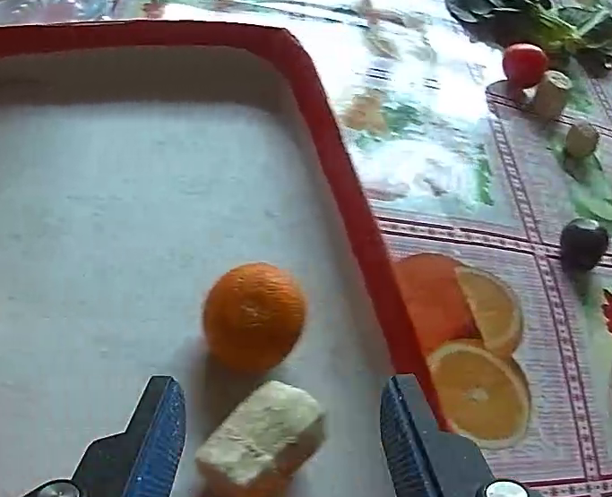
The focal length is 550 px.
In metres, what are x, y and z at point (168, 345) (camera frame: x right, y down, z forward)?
(-0.048, 0.034, 0.189)

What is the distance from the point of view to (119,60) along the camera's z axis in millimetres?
262

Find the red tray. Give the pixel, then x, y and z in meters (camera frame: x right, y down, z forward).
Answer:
(308,79), at (0.002, -0.083, 0.261)

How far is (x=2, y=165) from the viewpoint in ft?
0.715

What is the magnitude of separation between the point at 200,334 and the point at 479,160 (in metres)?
0.186

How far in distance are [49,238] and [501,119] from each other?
0.880ft

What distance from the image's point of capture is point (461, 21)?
0.389 meters

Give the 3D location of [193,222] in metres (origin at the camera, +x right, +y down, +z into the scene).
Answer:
(-0.046, -0.011, 0.224)

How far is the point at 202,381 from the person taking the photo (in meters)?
0.184

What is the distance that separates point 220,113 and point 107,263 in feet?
0.337

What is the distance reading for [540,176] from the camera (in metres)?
0.302

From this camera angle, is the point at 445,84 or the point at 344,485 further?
the point at 445,84

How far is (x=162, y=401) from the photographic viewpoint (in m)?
0.106

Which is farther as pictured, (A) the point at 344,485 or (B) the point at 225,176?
(B) the point at 225,176

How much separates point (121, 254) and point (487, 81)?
26.8 centimetres

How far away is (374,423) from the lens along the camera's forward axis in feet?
0.615

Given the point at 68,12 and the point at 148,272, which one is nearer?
the point at 148,272

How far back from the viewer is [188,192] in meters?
0.233
